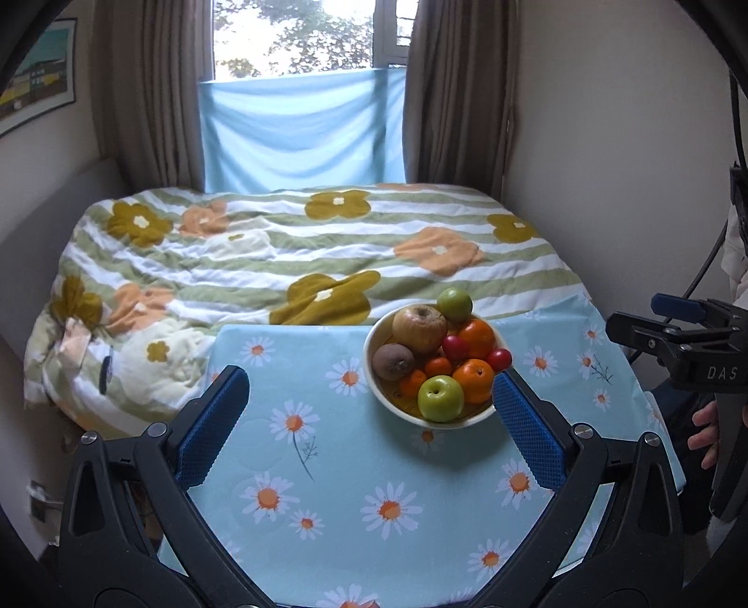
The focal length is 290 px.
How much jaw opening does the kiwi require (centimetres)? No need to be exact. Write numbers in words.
Five centimetres.
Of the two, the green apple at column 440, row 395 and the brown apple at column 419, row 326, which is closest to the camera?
The green apple.
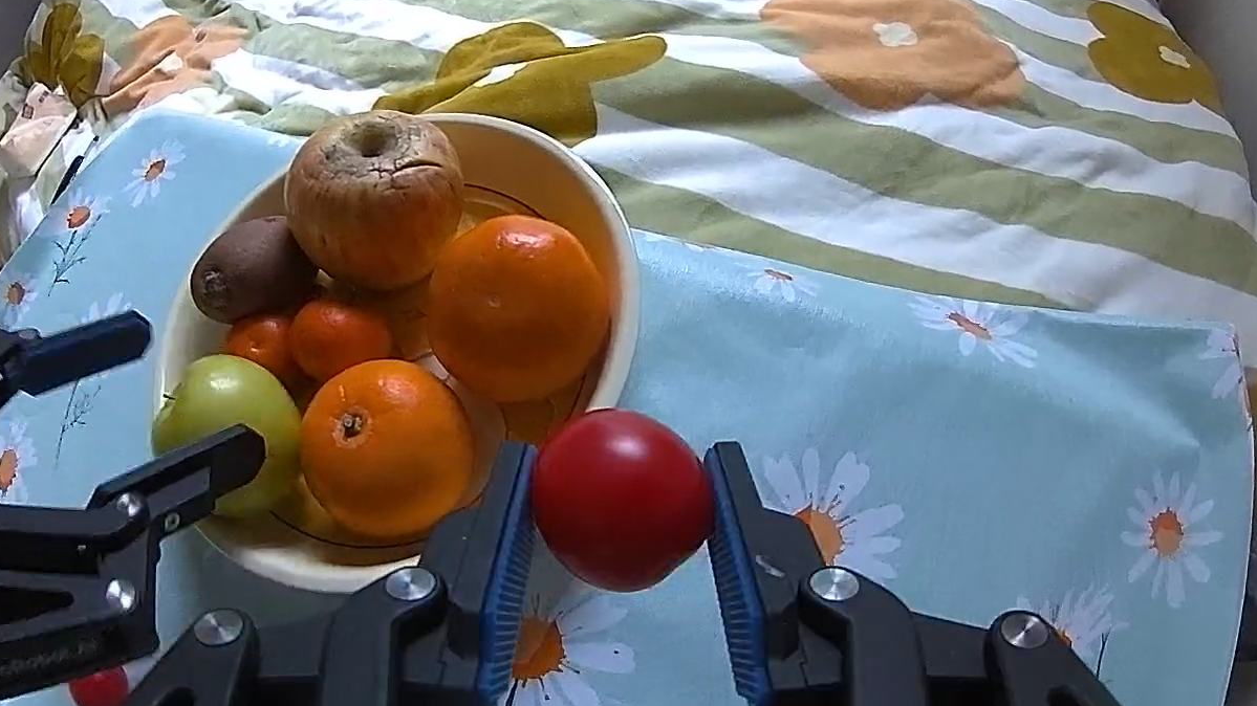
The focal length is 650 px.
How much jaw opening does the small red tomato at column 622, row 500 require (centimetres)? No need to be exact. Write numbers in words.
Three centimetres.
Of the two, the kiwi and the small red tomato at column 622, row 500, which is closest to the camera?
The small red tomato.
